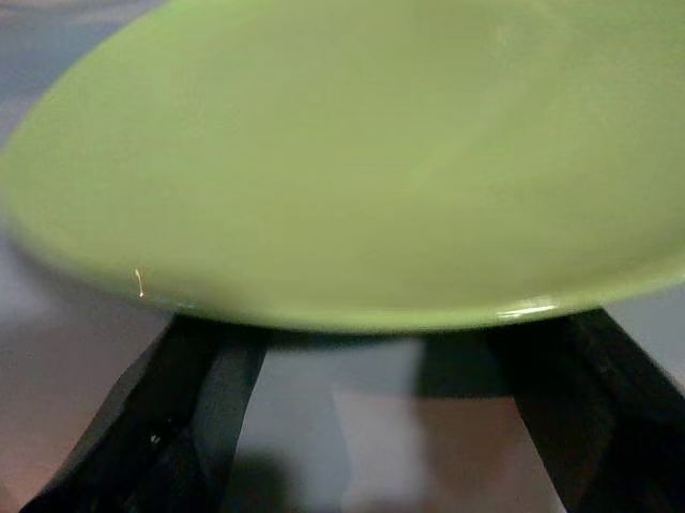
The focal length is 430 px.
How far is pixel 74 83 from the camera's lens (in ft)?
0.453

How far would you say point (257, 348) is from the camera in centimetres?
8.7

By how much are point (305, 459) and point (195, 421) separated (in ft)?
0.101

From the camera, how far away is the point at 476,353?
93 mm

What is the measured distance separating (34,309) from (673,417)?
0.123 m

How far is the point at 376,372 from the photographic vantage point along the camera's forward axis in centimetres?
9.3

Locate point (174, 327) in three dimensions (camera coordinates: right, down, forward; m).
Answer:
(-0.027, 0.012, 0.069)

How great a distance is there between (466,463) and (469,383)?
15mm

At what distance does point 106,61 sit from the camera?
0.486 ft

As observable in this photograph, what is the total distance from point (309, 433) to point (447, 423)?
2.8 centimetres

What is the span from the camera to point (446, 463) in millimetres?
81

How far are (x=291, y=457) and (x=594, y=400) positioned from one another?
0.055m

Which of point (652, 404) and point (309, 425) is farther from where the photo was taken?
point (309, 425)

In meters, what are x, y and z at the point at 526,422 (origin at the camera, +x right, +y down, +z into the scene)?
(0.035, 0.033, 0.082)

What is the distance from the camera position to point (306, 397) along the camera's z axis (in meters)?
0.091

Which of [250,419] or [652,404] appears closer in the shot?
[652,404]

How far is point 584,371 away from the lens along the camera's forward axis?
0.064 m

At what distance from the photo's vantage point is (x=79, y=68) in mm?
142

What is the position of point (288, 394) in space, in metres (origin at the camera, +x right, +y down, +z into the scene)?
(-0.011, 0.031, 0.091)

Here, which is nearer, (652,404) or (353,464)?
(652,404)

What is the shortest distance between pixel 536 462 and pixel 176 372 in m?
0.066
